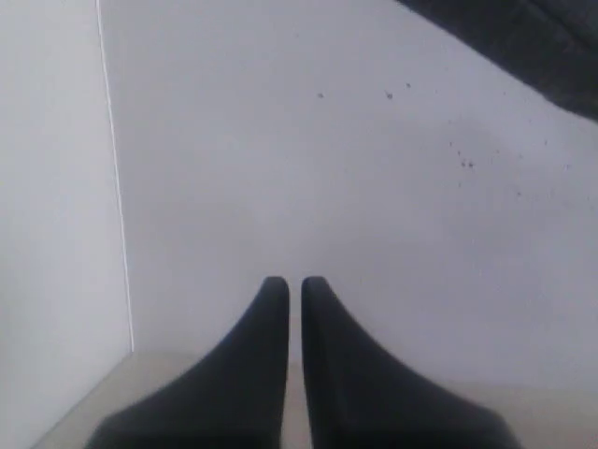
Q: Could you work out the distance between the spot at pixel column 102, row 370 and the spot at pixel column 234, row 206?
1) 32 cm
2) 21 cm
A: 1
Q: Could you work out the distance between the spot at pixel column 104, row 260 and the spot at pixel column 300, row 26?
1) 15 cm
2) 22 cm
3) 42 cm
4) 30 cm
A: 3
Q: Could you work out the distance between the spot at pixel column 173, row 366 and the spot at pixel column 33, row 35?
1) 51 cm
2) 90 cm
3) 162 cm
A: 1
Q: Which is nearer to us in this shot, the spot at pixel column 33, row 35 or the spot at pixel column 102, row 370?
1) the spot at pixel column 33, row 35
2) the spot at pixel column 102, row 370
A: 1
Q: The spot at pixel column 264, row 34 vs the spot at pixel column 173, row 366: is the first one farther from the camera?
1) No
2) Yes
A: 1
